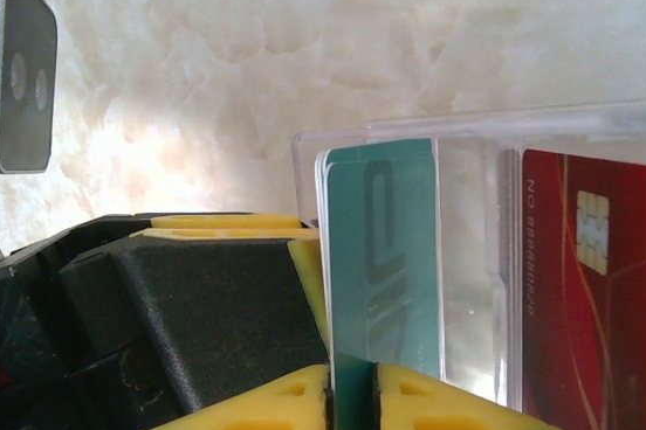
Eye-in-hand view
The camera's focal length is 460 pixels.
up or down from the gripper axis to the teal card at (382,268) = up
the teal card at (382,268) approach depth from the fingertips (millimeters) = 12
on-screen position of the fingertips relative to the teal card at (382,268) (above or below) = below
